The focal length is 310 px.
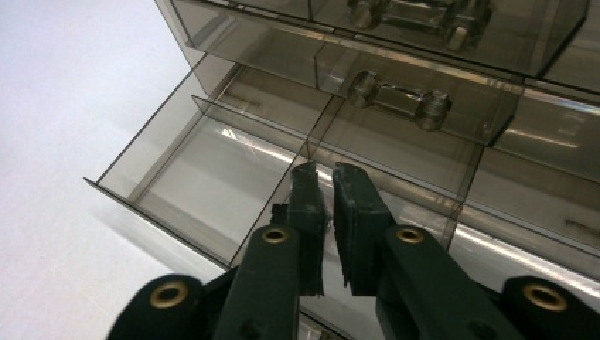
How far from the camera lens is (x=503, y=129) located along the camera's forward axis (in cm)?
10.1

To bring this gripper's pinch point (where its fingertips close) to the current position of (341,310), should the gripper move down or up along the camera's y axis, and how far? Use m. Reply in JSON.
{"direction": "down", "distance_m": 0.051}

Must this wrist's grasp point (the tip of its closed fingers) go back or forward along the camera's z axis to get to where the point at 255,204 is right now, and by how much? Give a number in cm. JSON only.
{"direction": "forward", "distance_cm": 4.1}

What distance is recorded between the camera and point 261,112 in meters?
0.181

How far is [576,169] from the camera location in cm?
9.9

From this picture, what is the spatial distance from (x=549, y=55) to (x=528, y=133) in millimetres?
29

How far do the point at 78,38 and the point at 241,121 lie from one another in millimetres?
176

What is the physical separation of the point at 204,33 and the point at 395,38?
92 mm

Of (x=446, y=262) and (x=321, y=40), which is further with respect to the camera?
(x=321, y=40)

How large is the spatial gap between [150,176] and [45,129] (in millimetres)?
94

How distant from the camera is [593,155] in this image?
92 mm

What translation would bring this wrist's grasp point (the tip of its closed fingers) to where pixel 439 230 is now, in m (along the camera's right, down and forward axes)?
(0.053, 0.020, 0.023)

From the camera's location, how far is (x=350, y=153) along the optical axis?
160mm

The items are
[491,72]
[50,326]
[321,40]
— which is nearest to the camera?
[491,72]

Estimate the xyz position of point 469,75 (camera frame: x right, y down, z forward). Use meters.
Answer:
(0.051, -0.028, 0.092)

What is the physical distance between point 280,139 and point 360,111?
0.047m

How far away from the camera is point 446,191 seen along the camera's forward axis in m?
0.142

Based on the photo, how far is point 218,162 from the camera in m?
0.169

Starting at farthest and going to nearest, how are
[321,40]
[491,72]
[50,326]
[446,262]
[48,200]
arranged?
[48,200] > [50,326] > [321,40] > [491,72] > [446,262]

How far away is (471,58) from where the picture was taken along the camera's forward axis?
0.087m

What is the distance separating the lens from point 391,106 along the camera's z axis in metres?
0.110

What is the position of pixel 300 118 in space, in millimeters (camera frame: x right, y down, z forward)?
(1, -29, 176)

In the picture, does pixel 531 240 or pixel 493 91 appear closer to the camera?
pixel 493 91

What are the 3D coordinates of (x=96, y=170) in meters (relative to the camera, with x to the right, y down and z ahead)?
(-0.118, 0.001, 0.177)

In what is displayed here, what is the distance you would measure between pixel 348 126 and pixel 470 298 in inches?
4.89

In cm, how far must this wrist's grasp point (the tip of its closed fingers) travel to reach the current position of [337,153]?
5.1

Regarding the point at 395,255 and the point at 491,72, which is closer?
the point at 395,255
